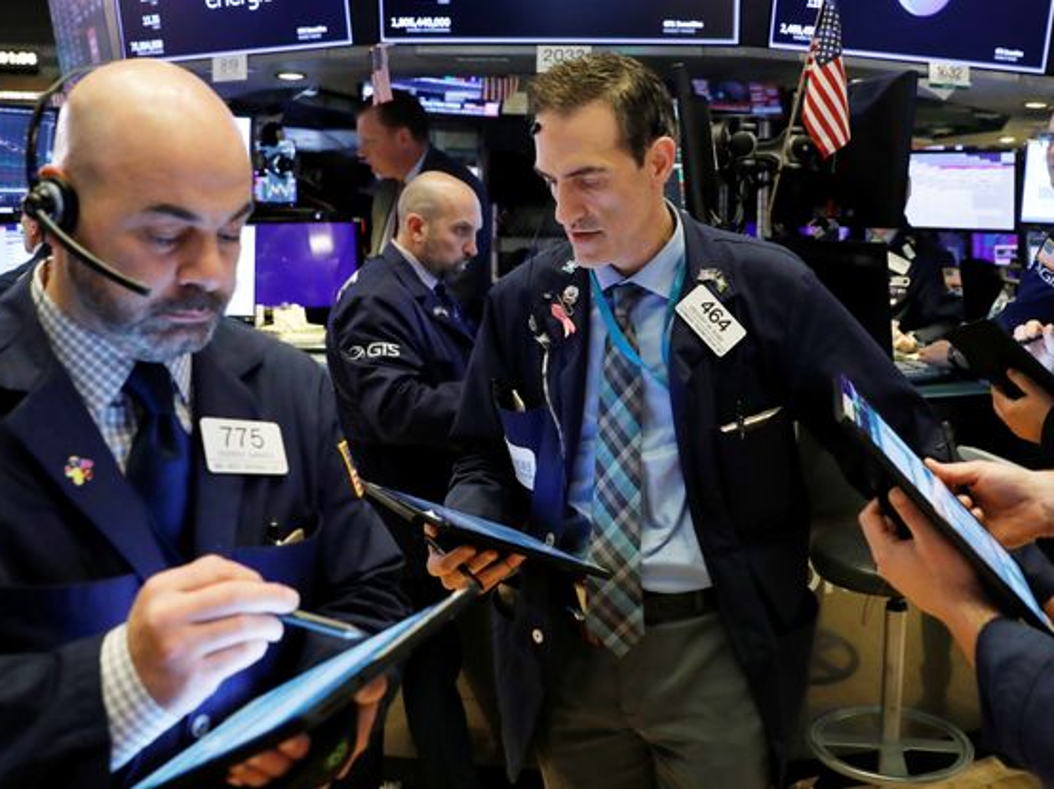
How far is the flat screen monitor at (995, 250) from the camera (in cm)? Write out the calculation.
Endpoints: (970, 249), (1019, 249)
Actual size: about 33.0 cm
Apparent size = 1019 - 970 = 49 px
Focal length: about 960 px
Distance = focal length * actual size / apparent size = 960 * 33.0 / 49 = 646.5 cm
